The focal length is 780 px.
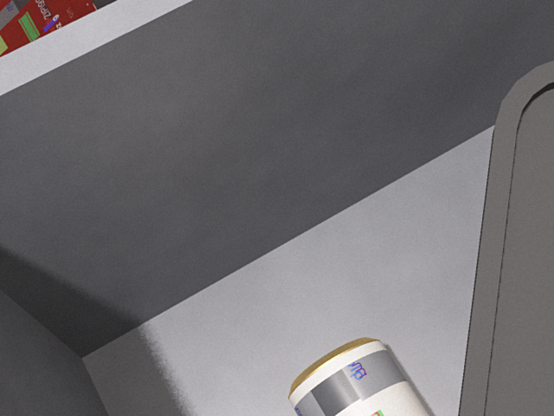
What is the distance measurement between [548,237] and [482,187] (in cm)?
16.4

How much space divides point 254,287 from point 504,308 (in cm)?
17.6

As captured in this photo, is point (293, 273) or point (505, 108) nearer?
point (505, 108)

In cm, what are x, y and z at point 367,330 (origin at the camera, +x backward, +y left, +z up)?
(-41.2, -4.8, -6.5)

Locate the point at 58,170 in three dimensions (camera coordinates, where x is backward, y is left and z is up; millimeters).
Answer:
(-272, 76, 13)

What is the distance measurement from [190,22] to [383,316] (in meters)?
0.222

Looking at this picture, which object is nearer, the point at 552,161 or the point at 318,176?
the point at 552,161

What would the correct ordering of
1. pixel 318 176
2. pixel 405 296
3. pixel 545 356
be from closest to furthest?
pixel 545 356
pixel 318 176
pixel 405 296

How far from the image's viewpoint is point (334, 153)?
0.377 m

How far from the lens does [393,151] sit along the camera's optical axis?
1.352 ft

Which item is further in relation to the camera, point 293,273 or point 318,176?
point 293,273

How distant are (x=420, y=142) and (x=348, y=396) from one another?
0.488 ft

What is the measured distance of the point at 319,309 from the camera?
0.419m

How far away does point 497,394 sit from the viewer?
0.272 m

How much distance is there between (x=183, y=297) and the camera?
0.423 metres

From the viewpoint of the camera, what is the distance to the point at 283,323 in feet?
1.368

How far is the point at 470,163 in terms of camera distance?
45.0 cm

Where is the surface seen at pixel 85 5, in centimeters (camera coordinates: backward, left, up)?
(-44.6, 11.0, 11.6)

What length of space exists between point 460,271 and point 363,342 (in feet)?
0.296

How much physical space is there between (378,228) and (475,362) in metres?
0.174

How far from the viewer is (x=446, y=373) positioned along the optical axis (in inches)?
15.73

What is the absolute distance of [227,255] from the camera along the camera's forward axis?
1.337 feet

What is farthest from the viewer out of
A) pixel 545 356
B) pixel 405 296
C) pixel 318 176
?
pixel 405 296
